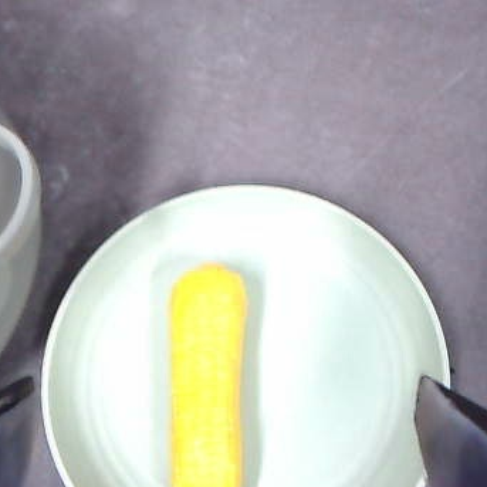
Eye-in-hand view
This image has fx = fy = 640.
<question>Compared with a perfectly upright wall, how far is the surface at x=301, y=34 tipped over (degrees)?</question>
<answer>90</answer>
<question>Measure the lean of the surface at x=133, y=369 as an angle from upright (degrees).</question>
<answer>87</answer>
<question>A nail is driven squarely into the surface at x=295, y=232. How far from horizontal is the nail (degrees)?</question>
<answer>56</answer>
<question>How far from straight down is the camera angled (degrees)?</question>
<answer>22</answer>
